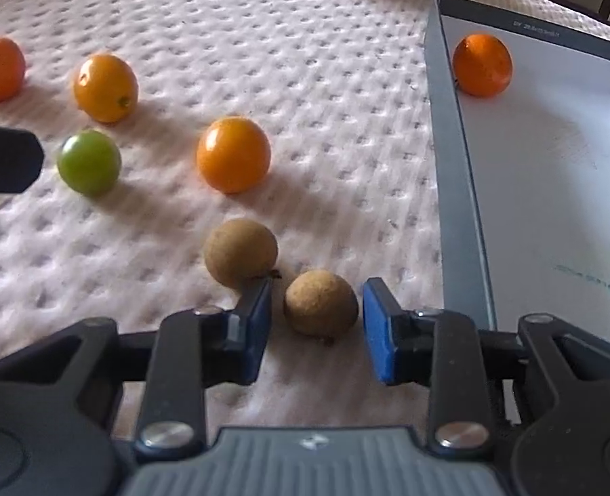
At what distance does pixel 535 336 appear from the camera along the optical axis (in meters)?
0.084

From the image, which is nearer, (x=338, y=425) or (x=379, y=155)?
(x=338, y=425)

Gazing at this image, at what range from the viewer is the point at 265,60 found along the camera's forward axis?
292 millimetres

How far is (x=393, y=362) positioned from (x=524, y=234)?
14.7 centimetres

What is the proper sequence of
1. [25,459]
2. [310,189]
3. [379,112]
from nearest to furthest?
[25,459], [310,189], [379,112]

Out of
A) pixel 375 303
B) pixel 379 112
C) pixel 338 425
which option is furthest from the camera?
pixel 379 112

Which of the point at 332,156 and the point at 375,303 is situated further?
the point at 332,156

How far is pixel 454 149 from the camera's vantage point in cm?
20.5

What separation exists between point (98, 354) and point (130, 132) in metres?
0.177

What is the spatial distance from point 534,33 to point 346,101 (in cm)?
16.8

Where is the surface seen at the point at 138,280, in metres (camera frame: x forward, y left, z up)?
(0.178, 0.061, -0.013)

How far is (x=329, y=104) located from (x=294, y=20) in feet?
0.365

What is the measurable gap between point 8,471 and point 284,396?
0.374ft

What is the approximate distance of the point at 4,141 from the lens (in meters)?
0.120

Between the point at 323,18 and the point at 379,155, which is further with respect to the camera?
the point at 323,18

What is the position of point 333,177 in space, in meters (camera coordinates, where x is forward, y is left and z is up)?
(0.230, -0.013, 0.032)

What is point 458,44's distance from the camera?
28.3cm

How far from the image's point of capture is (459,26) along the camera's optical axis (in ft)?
1.039

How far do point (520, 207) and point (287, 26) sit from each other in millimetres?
207

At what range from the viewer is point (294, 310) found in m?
0.164

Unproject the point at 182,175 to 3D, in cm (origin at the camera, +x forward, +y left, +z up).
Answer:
(21.7, 5.4, 3.1)

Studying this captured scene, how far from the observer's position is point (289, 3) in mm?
360

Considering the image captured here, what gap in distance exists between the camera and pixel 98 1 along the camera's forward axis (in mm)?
326
